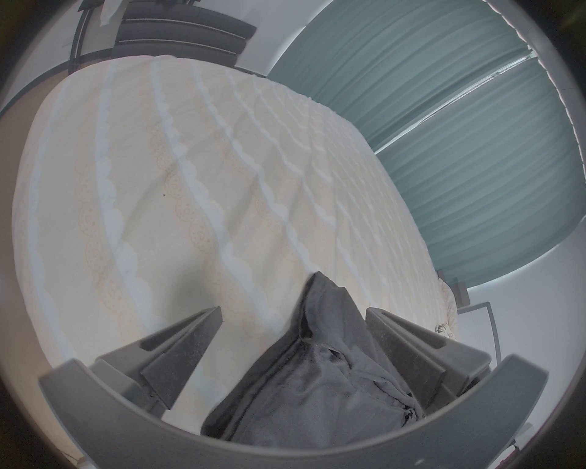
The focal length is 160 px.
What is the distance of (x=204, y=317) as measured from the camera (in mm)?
75

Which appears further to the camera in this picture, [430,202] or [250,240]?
[430,202]

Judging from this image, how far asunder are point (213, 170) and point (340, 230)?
200mm

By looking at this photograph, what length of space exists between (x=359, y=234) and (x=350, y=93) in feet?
5.212

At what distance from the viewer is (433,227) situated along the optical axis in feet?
3.959

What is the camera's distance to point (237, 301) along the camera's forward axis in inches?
4.66

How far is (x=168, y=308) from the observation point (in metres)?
0.084

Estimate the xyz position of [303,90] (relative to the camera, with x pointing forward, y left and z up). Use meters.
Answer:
(1.318, -0.116, 1.533)

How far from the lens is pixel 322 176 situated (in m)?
0.282

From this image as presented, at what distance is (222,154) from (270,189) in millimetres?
72

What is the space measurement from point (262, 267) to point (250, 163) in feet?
0.421

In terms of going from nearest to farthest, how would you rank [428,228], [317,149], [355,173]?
[317,149]
[355,173]
[428,228]

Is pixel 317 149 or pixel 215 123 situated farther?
pixel 317 149

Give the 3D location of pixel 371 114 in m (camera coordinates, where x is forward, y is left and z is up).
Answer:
(1.109, -0.702, 1.074)

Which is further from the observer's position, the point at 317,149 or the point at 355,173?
the point at 355,173

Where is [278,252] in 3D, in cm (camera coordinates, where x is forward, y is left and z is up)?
(16.2, 1.4, -1.8)

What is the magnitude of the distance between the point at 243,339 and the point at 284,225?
12.2 centimetres

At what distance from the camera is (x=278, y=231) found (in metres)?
0.172

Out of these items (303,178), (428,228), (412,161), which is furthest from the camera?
(428,228)

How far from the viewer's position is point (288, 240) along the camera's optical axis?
6.97 inches

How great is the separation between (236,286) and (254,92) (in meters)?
0.391

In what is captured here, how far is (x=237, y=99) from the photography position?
22.8 cm

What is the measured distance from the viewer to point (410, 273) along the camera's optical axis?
44.8cm
